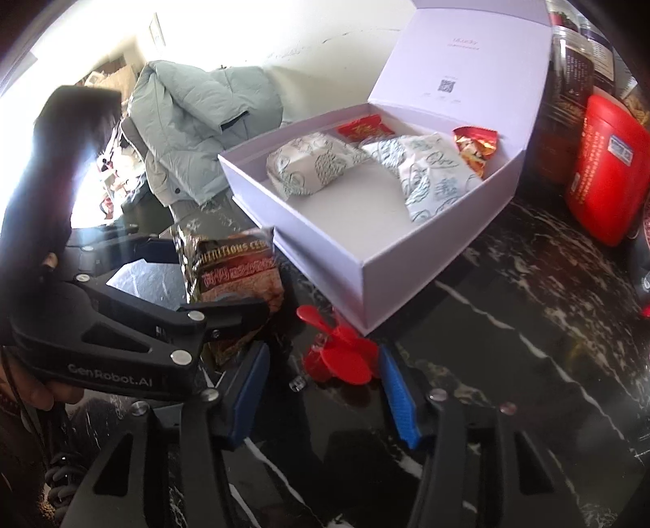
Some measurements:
Estimate the camera's range to the point at 471,398.
4.2 inches
Quick one: how much further out is the point at 265,106 than the point at 407,314?
19.4 inches
What's the depth to the small red fan @ 339,353?
4.6 inches
How far back from the lens is the point at 336,151?
8.5 inches
Could you figure out which of the point at 525,351 and the point at 353,225 is farther away?
the point at 353,225
Is the point at 412,84 nearer than 4.4 inches to the camera or not? True or false?
false
Determine the distance from the small red fan @ 339,353 to the point at 471,398.
3.1 inches
